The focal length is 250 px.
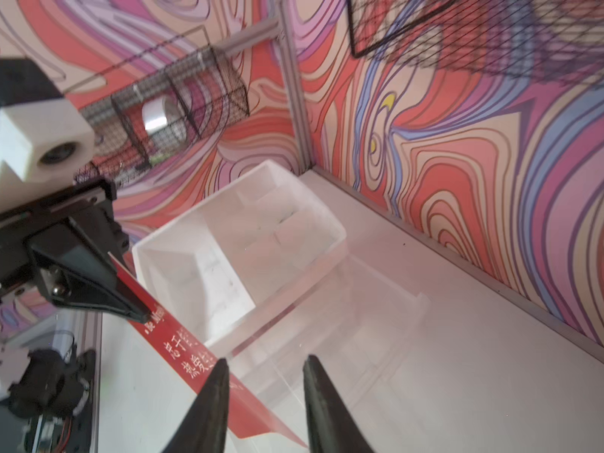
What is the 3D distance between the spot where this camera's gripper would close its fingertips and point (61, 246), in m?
0.155

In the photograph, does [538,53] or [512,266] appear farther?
[512,266]

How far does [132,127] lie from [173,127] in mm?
131

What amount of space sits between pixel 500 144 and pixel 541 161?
1.99 inches

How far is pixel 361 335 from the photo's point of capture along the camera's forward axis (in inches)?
18.12

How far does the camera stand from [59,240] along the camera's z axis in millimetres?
144

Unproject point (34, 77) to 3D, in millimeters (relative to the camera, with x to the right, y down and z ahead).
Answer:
(-137, -72, 112)

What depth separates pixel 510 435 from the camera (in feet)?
1.160

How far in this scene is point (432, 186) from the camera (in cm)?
53.4

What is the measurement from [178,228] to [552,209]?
51.3 cm

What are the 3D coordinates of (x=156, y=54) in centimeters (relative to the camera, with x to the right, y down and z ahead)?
(-31.4, -34.4, 50.4)

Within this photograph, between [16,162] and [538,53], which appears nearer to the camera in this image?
[16,162]

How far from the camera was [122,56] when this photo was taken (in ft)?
1.560

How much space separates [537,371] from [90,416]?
2.402ft

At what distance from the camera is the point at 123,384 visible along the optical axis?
1.526 feet

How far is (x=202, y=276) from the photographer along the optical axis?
0.342m

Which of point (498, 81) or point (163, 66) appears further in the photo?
point (163, 66)

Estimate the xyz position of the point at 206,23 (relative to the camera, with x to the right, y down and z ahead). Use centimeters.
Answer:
(-21.4, -41.9, 53.8)

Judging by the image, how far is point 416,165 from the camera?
1.782 feet

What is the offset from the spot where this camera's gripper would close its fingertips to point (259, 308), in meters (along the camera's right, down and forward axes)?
(-0.037, 0.033, 0.180)

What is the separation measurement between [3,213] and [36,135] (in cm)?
7.9

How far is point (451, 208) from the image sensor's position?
0.522 m

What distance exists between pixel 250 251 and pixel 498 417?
1.240 feet

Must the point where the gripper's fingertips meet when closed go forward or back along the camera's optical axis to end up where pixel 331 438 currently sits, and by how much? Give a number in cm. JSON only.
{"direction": "back", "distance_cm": 3.2}

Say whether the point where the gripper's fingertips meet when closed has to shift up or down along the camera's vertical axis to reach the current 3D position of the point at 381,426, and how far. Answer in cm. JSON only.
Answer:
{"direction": "down", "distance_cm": 21.0}

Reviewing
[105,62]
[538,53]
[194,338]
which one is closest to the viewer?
[194,338]

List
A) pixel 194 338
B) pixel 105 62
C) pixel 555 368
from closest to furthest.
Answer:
1. pixel 194 338
2. pixel 555 368
3. pixel 105 62
